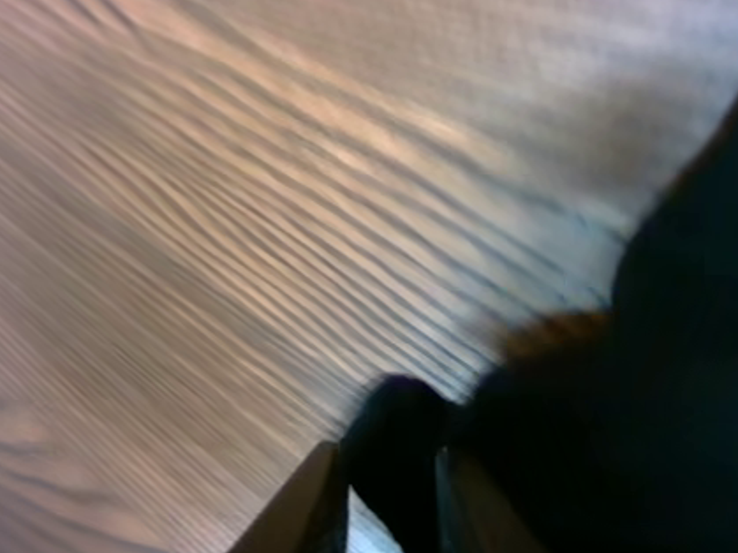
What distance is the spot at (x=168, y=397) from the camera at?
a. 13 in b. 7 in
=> b. 7 in
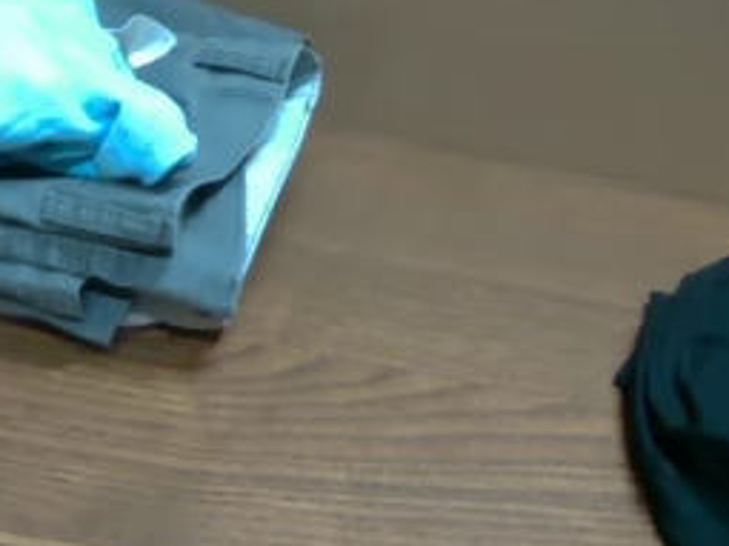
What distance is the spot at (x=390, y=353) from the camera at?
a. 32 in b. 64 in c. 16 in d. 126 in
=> c. 16 in
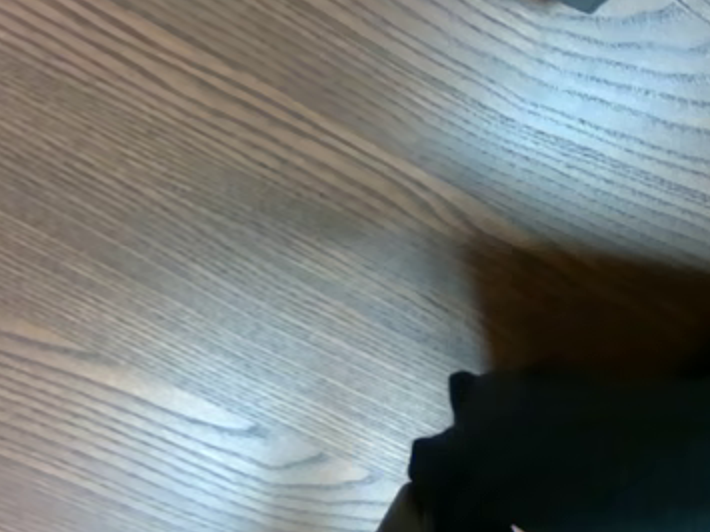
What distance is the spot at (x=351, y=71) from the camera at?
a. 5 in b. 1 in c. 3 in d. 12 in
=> d. 12 in
